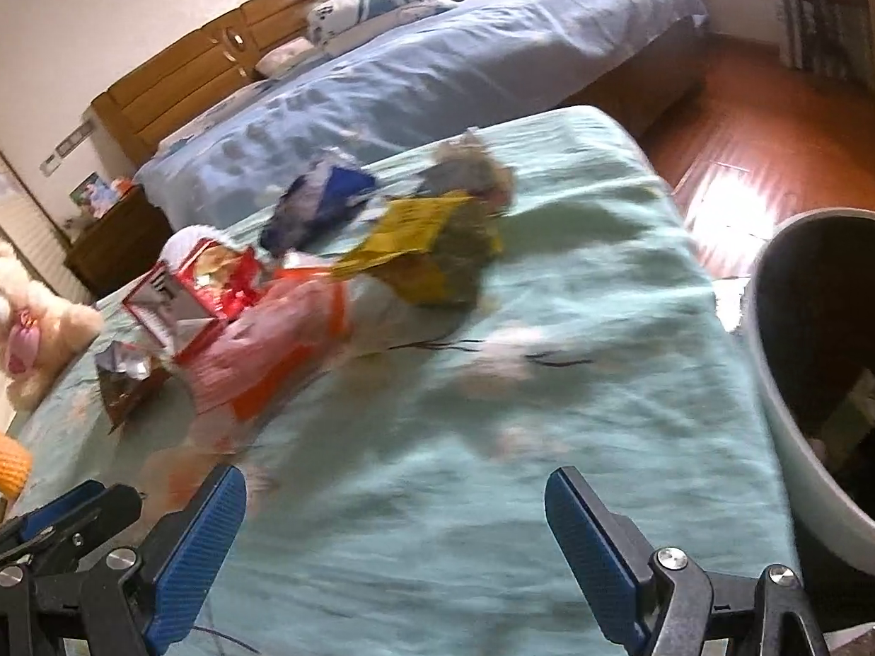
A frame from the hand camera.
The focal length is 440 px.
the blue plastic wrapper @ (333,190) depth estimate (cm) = 30.6
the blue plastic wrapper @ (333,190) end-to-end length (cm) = 9.3
